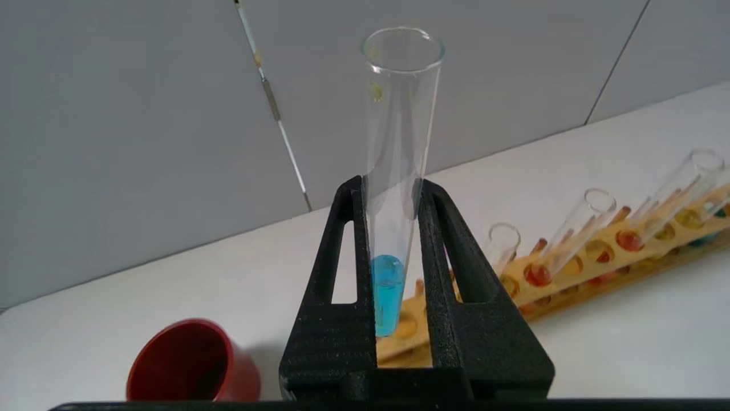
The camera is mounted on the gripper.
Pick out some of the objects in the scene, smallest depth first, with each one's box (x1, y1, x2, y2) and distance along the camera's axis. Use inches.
1. wooden test tube rack: [376, 207, 730, 367]; 11.9 in
2. red cup: [127, 319, 261, 401]; 13.4 in

